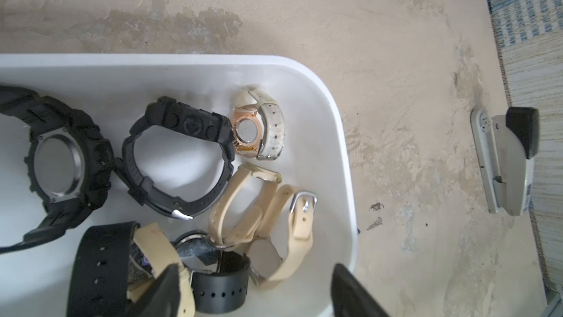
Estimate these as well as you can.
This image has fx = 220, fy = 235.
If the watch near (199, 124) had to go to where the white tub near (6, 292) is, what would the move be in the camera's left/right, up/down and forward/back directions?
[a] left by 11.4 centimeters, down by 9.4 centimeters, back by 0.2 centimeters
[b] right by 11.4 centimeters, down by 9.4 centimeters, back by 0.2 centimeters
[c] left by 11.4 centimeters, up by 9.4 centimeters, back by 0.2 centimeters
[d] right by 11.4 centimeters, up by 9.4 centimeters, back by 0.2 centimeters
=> a
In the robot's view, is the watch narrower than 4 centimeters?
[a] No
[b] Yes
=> a
